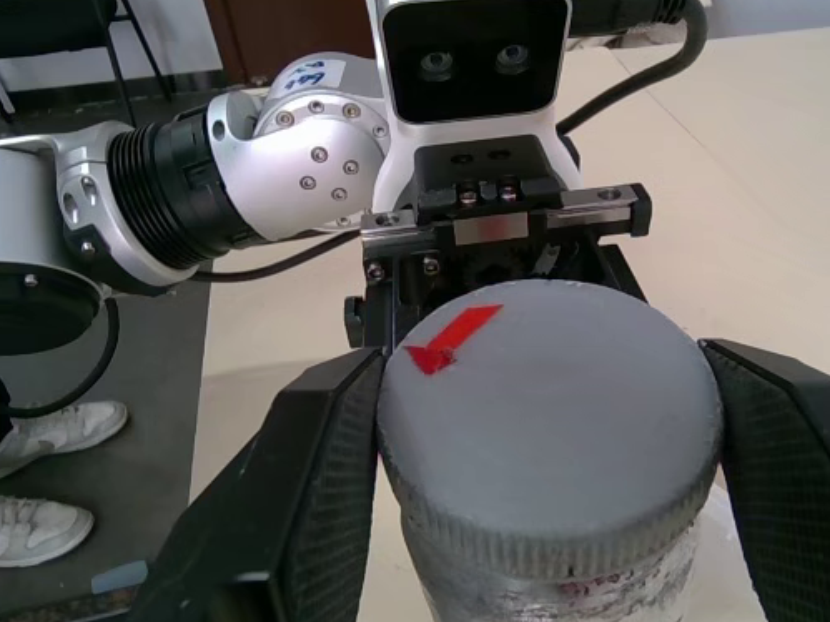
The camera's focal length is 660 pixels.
- From the camera, how far is the grey lid @ <554, 456>?
- 8.3 centimeters
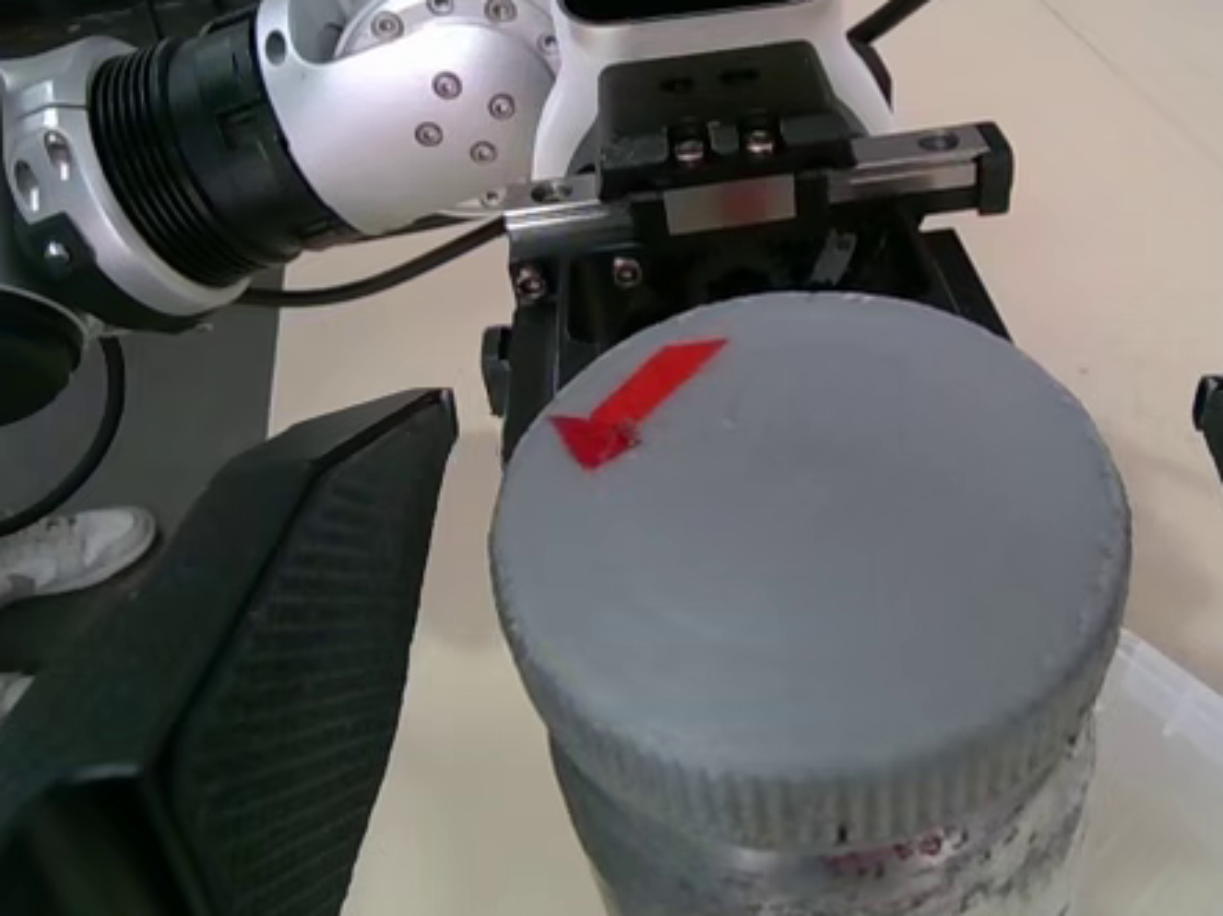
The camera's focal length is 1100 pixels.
- From the camera, how far is the grey lid @ <814, 621>?
- 7.2 centimeters
